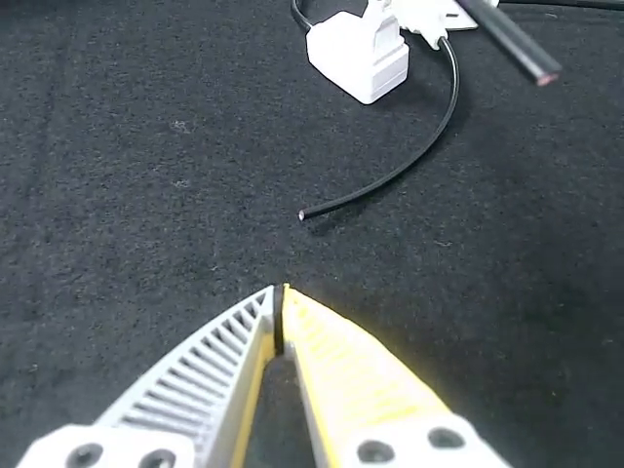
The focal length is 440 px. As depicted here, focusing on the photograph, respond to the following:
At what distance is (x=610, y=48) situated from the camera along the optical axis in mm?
227

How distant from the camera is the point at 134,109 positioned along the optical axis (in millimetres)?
224

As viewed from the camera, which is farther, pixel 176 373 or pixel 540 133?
pixel 540 133

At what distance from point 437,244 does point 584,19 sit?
0.175 m

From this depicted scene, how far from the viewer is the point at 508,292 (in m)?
0.157

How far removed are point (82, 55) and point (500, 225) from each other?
0.241 metres

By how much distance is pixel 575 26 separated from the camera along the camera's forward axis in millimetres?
238

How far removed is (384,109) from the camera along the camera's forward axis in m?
0.212

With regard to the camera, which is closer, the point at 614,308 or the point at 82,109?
the point at 614,308

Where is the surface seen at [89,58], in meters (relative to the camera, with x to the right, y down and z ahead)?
(-0.121, -0.097, 0.253)

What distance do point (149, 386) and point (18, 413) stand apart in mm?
84

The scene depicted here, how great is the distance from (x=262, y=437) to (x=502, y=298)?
9.3 cm

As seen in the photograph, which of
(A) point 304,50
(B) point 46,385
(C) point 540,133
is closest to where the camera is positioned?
(B) point 46,385

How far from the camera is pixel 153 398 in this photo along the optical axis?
8.7 cm

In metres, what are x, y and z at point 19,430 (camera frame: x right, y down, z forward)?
(-0.089, 0.063, 0.138)

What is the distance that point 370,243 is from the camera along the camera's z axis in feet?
0.560

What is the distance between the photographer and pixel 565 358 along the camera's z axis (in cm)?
14.3

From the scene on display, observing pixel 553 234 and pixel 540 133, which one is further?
pixel 540 133

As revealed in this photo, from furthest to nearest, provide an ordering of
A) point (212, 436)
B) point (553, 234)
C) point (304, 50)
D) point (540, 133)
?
point (304, 50) → point (540, 133) → point (553, 234) → point (212, 436)

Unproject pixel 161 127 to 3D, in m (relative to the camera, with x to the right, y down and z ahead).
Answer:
(-0.068, -0.050, 0.215)

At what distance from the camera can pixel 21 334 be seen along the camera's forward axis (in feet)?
0.515

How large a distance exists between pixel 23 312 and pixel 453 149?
184 mm

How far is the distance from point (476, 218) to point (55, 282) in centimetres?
16.5
